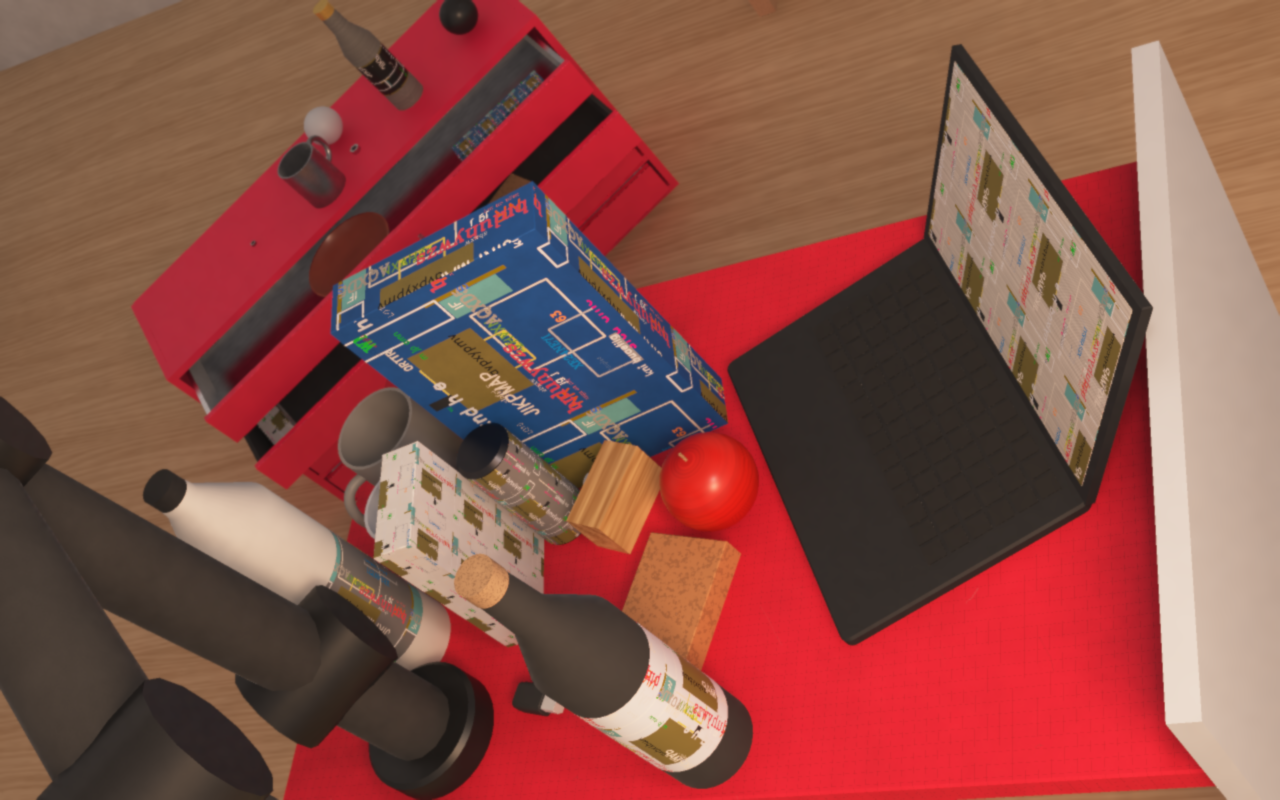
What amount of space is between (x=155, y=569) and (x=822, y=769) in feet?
1.60

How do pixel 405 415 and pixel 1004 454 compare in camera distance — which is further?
pixel 405 415

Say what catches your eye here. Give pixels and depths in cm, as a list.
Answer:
- box (682, 591): 123.4 cm
- bottle (298, 558): 123.9 cm

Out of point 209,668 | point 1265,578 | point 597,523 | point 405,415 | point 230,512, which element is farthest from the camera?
point 209,668

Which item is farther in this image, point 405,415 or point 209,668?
point 209,668

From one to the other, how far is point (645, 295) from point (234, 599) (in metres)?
0.53

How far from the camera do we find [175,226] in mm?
3852

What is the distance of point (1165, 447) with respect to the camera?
0.97 meters

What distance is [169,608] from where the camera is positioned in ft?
3.47

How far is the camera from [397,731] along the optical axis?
124.6cm

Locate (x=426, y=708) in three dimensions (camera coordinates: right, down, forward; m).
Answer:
(-0.174, 0.251, 1.263)

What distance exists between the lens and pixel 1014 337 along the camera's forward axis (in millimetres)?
1161

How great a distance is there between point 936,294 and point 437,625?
518 mm

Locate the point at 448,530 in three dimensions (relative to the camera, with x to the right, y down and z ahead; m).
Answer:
(-0.154, 0.105, 1.248)

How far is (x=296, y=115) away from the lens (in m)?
3.81

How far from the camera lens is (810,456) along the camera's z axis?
1251 millimetres

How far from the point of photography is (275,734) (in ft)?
9.02

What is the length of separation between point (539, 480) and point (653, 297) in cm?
24.9
